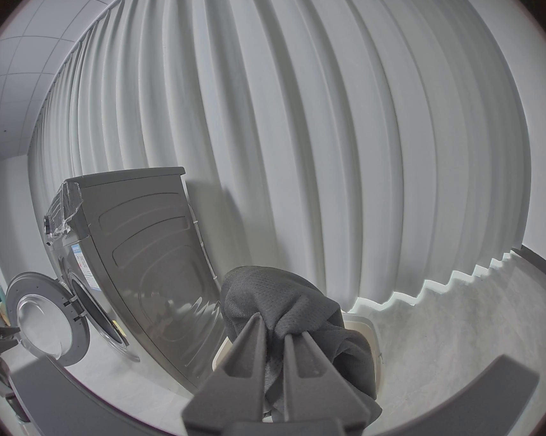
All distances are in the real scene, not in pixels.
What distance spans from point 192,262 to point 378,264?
808 mm

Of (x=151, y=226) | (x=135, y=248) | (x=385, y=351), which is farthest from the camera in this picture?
(x=385, y=351)

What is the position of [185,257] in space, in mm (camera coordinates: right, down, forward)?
(-299, 132, 515)

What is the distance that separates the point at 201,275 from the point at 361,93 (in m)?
0.948

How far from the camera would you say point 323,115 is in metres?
0.564

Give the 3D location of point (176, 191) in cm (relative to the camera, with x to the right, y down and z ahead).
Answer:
(-33.2, -9.6, 52.2)

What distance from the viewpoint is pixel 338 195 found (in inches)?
25.04

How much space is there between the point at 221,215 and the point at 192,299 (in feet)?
1.312

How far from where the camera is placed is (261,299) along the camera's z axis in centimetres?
8.5

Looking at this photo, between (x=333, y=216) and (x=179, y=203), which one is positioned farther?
(x=333, y=216)

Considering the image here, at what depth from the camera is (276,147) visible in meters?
0.634

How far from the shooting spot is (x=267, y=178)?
706 mm

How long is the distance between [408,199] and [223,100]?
891 millimetres

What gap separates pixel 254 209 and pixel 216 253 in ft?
0.932

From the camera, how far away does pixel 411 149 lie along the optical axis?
1.796 ft

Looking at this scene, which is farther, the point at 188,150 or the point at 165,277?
the point at 188,150

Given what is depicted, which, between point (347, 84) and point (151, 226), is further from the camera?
point (347, 84)

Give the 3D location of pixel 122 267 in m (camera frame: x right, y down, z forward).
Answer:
(-0.350, 0.110, 0.290)

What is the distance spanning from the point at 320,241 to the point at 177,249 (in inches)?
22.78

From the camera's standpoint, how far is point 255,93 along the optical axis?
1.934ft

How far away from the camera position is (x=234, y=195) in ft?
2.278

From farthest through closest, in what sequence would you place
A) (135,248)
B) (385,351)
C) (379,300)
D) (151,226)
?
1. (379,300)
2. (385,351)
3. (151,226)
4. (135,248)

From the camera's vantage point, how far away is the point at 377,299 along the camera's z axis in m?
0.739
